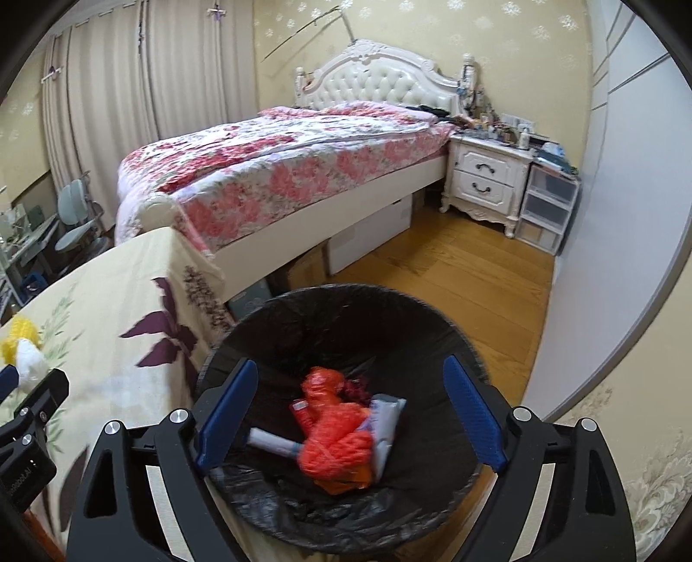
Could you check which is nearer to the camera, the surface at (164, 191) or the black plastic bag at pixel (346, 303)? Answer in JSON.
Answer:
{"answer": "black plastic bag at pixel (346, 303)"}
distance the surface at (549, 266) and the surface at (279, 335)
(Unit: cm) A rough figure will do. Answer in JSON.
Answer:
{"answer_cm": 160}
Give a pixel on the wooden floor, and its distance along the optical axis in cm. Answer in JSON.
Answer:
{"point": [454, 268], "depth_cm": 126}
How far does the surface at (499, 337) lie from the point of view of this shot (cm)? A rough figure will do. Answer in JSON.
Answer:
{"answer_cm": 93}
